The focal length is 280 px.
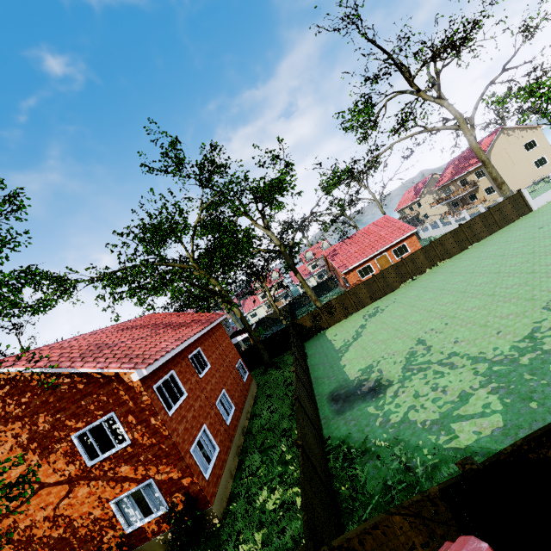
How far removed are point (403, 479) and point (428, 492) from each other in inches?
161

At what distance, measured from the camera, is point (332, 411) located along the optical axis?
13703 millimetres

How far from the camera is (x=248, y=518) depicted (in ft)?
32.7

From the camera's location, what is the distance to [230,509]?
10.9 meters

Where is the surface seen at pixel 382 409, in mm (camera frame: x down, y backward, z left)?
(5740, -11812, -4596)

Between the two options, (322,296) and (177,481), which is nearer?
(177,481)

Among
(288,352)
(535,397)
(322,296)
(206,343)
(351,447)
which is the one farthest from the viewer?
(322,296)

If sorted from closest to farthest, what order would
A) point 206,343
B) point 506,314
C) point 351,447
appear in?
point 351,447, point 506,314, point 206,343

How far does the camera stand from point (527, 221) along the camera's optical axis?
82.5 ft

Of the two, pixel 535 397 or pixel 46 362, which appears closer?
pixel 535 397

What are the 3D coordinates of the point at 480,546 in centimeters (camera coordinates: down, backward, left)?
(268, -272, -203)

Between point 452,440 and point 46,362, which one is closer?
point 452,440

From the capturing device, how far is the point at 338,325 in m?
27.1

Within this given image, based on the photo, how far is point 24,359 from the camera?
1133cm

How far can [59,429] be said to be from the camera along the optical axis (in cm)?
1091

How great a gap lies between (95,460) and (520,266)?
81.2 feet

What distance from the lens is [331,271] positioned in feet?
142

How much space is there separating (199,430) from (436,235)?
46374 millimetres

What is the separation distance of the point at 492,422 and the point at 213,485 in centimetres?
1057

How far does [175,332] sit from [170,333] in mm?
287

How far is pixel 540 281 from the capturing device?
14391mm

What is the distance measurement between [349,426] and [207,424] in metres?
6.71

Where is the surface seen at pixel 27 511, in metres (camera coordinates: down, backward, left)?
(9.44, -11.01, 9.92)
